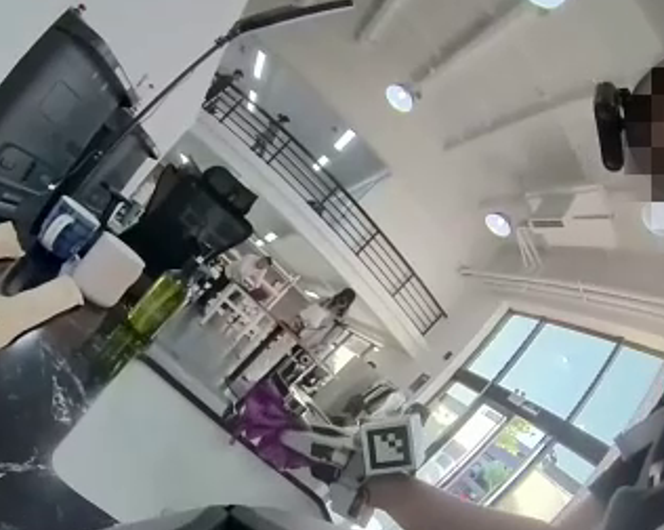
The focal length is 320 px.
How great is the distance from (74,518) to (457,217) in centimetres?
679.3

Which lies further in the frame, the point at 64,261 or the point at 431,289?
the point at 431,289

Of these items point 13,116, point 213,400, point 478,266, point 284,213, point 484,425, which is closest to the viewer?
point 213,400

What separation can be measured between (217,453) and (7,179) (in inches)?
44.06

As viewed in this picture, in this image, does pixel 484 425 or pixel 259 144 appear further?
pixel 259 144

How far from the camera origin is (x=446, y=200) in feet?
20.27

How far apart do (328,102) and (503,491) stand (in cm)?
640.1

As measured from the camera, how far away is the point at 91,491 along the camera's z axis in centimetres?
13.1

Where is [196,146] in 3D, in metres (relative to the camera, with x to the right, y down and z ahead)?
(-2.236, -2.203, 5.307)

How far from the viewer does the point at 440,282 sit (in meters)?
6.47

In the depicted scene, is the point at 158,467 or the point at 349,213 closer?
the point at 158,467

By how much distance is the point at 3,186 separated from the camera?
70.4cm

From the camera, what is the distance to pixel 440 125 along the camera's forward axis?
17.832ft

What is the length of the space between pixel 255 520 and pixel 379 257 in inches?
246.73

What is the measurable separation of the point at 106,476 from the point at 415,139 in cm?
622.0

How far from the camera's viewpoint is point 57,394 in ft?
0.57

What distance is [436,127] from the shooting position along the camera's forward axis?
5477 millimetres

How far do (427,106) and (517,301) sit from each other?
11.562 ft

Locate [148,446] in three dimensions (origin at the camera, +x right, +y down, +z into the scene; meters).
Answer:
(-0.171, 0.174, 0.234)

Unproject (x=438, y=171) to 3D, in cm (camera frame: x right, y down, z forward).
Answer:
(187.2, -164.6, 588.8)

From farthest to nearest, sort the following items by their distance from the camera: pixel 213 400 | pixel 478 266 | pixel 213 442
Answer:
pixel 478 266, pixel 213 400, pixel 213 442

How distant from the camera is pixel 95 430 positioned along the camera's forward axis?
0.608 feet

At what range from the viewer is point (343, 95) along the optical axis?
5578mm
